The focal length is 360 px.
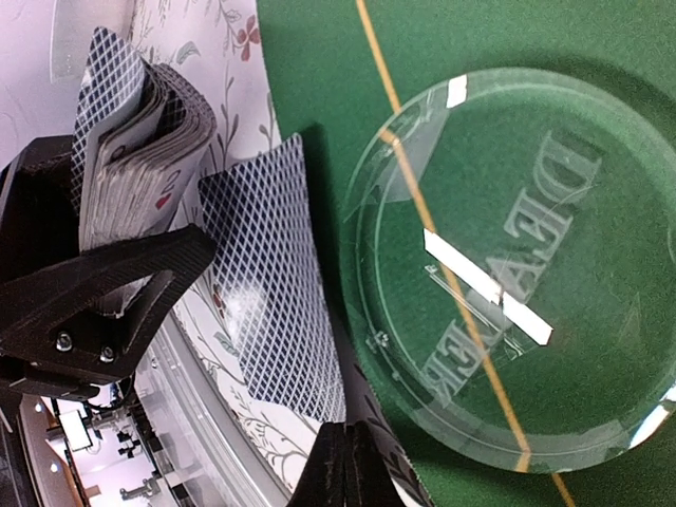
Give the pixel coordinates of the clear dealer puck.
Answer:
(507, 264)

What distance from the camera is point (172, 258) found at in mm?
101

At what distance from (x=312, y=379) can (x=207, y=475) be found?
0.924 feet

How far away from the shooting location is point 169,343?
251mm

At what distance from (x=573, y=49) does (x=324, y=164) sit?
5.6 centimetres

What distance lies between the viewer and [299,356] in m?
0.101

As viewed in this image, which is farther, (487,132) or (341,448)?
(341,448)

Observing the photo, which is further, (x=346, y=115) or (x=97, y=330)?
(x=97, y=330)

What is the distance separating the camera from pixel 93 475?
235.0cm

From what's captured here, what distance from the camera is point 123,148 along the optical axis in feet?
0.228

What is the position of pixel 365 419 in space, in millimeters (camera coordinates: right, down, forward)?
(7, 45, 90)

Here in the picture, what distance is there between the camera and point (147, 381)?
0.414 meters

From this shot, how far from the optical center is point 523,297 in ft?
0.161

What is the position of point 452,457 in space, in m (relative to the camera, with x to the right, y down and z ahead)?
(0.025, 0.045, 0.068)

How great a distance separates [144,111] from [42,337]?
7.8 cm

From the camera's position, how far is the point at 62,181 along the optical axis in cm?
11.6

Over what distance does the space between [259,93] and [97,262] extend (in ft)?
0.225

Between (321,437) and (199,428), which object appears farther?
(199,428)
